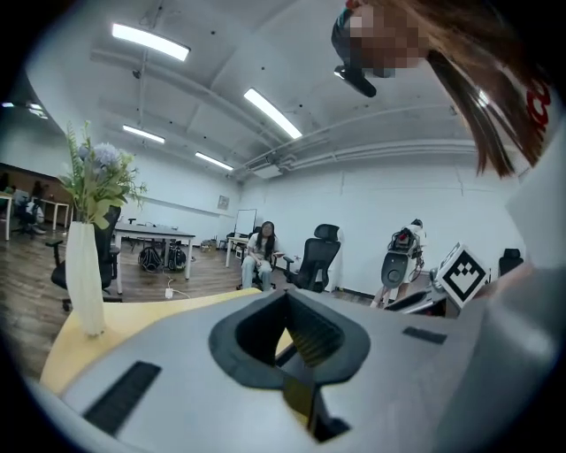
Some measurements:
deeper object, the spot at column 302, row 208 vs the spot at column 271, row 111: the spot at column 302, row 208
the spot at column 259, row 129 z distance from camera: 2.8 m
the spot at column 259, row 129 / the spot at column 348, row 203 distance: 2.7 m
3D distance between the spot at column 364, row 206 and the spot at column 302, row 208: 1.5 m
